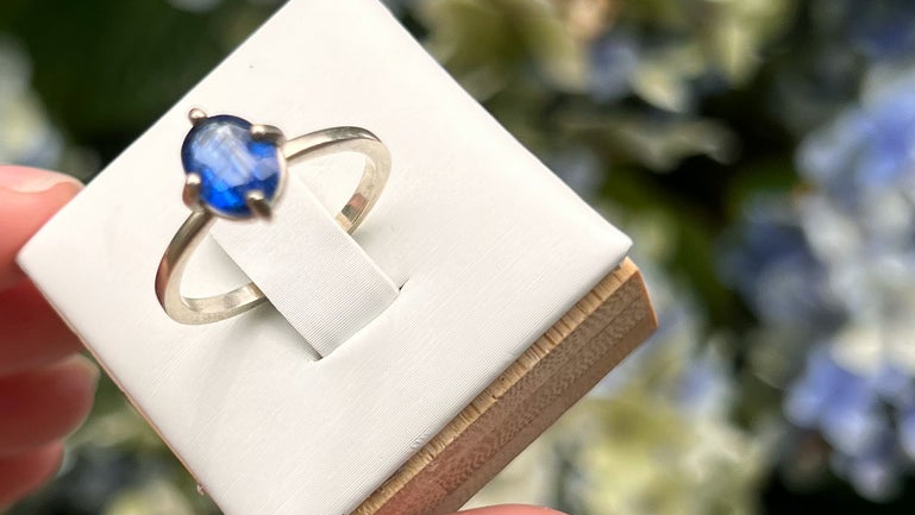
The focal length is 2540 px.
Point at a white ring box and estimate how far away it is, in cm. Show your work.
Position in the image: (349, 309)
Edges: (24, 247), (645, 332)
Apparent size = sqrt((645 - 24)^2 + (332 - 247)^2) = 627 px
Actual size ≈ 5.4 cm
Distance = focal length * actual size / apparent size = 2540 * 5.4 / 627 = 21.9 cm
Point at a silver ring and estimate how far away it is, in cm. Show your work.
Position in the image: (250, 192)
Edges: (155, 277), (361, 125)
Apparent size = sqrt((361 - 155)^2 + (277 - 125)^2) = 256 px
Actual size ≈ 2.2 cm
Distance = focal length * actual size / apparent size = 2540 * 2.2 / 256 = 21.8 cm
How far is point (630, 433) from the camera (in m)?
0.305
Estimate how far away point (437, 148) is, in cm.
22.4
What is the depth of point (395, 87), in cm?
22.8
